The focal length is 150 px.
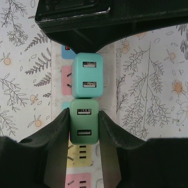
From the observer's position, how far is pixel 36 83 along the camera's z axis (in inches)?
7.79

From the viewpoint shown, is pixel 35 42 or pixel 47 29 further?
pixel 35 42

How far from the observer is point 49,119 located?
0.660 feet

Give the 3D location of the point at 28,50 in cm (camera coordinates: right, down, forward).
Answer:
(-8.6, -5.7, 19.6)

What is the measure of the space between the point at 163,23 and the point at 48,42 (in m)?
0.151

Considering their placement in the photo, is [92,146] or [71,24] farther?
[92,146]

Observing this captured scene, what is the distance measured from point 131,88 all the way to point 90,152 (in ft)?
0.349

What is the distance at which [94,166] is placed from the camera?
183 millimetres

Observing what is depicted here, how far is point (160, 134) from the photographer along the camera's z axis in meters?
0.236

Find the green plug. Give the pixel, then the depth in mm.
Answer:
(84,122), 134 mm

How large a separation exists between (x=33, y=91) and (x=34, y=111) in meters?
0.027

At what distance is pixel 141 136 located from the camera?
229 millimetres

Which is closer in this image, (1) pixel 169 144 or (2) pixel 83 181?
(1) pixel 169 144

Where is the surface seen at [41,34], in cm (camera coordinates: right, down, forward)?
(-7.0, -7.9, 20.0)

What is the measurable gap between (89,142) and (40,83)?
0.355ft

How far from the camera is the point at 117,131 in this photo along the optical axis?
0.302ft

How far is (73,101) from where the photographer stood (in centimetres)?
13.5

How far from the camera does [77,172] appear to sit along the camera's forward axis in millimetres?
178
